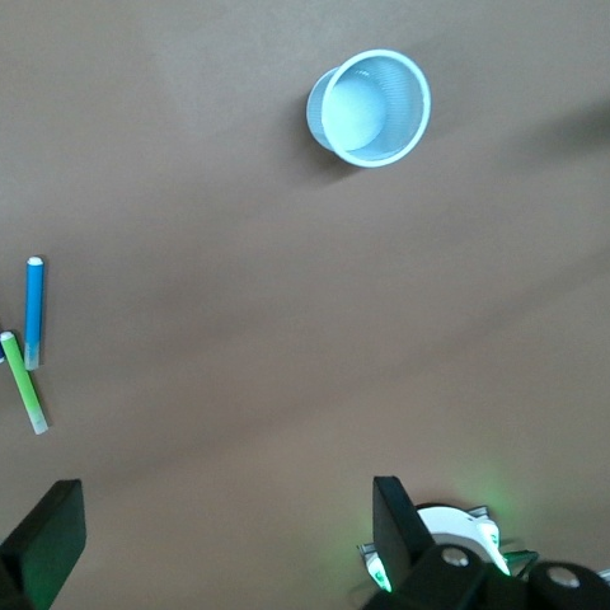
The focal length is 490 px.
left/right distance from the fingertips to the blue cup
Reply in plain English.
12.1 centimetres right, roughly.

left/right distance from the fingertips to the blue marker seen at (33,266)
Reply in plain English.
22.7 centimetres left, roughly.

What's the vertical misalignment between the gripper heading and the blue cup, seen in the wrist cam? Reply in plain English.
Approximately 22.1 centimetres up.

By how much should the gripper move forward to bring its tips level with the blue cup? Reply in plain English.
Something like 34.7 centimetres.

Per the end effector's camera, does it need to go up or down to point at the blue marker seen at (33,266)? Reply in plain English.
Go up to aim at the blue marker seen at (33,266).

